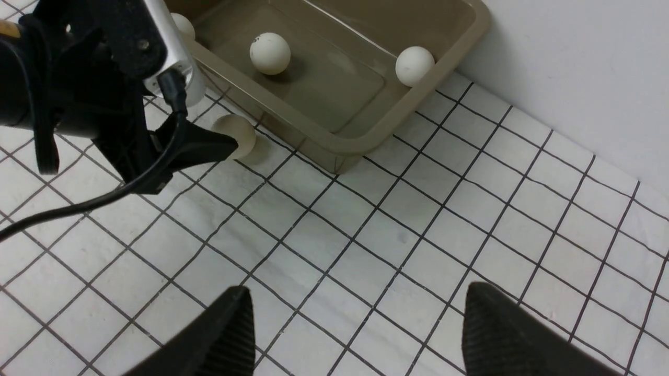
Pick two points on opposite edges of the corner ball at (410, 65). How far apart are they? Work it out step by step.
True size ≈ 3.9 cm
Opposite edges: (398, 79), (426, 49)
Size in pixels = √((426 − 398)² + (79 − 49)²) = 41 px
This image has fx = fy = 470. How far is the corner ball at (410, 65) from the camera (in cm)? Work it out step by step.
Depth = focal length × true size / size in pixels = 470 × 3.9 / 41 = 44.7 cm
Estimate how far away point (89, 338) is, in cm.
35.1
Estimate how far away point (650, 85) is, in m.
0.405
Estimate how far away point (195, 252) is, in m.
0.391
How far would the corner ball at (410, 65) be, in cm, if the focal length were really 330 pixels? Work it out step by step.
Depth = focal length × true size / size in pixels = 330 × 3.9 / 41 = 31.4 cm
